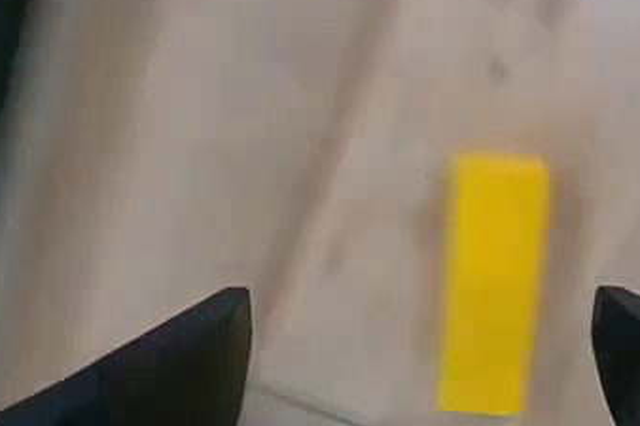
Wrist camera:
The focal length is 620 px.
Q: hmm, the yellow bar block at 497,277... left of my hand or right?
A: Looks like right.
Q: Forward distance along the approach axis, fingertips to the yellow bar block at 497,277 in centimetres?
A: Something like 5.9cm.
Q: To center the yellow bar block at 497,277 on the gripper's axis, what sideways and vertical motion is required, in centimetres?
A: You'd move 2.5cm right and 2.1cm down.
